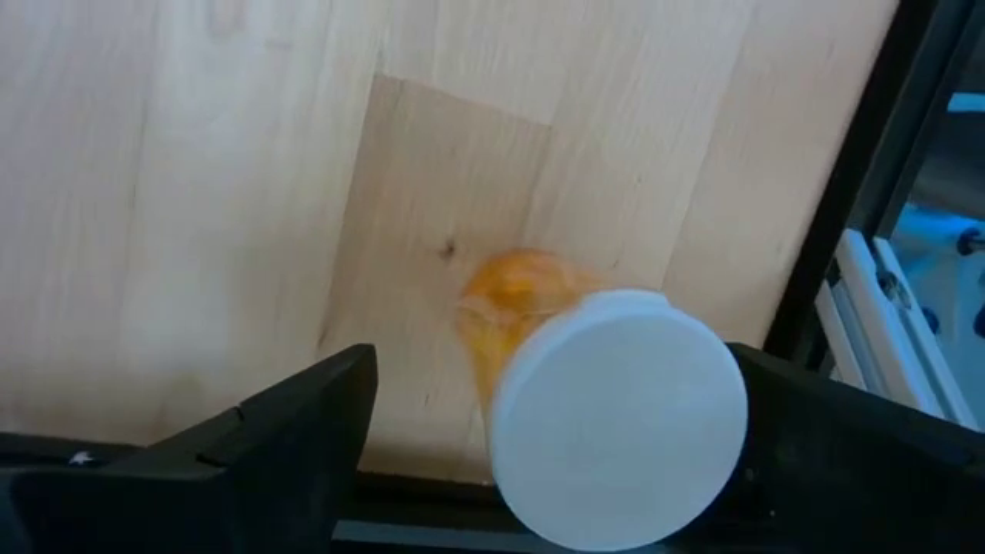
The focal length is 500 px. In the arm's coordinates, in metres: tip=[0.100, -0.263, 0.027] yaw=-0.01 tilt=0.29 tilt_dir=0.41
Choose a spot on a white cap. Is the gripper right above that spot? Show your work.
White cap: pixel (617, 416)
Spot straight below the gripper: (542, 368)
Offset right in the image ≈ 0.003 m
Offset up in the image ≈ 0.003 m
Image right, in the arm's axes = (cos(yaw), sin(yaw)) = (cos(-0.01), sin(-0.01)) = (1.000, -0.010)
Image up, in the arm's axes = (-sin(yaw), cos(yaw)) = (0.010, 1.000)
Move = offset right × image right + offset up × image up = 0.003 × (1.000, -0.010) + 0.003 × (0.010, 1.000) = (0.003, 0.003) m
Target = tip + move = (0.100, -0.263) + (0.003, 0.003) = (0.103, -0.260) m
Distance to move = √(0.003² + 0.003²) = 0.004 m
Lined up (within 0.02 m)? 0.004 < 0.02, so yes
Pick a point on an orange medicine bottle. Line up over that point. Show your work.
Orange medicine bottle: pixel (516, 308)
Spot straight below the gripper: (542, 368)
Offset right in the image ≈ -0.002 m
Offset up in the image ≈ 0.010 m
Image right, in the arm's axes = (cos(yaw), sin(yaw)) = (cos(-0.01), sin(-0.01)) = (1.000, -0.010)
Image up, in the arm's axes = (-sin(yaw), cos(yaw)) = (0.010, 1.000)
Move = offset right × image right + offset up × image up = -0.002 × (1.000, -0.010) + 0.010 × (0.010, 1.000) = (-0.002, 0.010) m
Target = tip + move = (0.100, -0.263) + (-0.002, 0.010) = (0.098, -0.253) m
Distance to move = √((-0.002)² + 0.010²) = 0.010 m
Already lined up (within 0.02 m)? 0.010 < 0.02, so yes
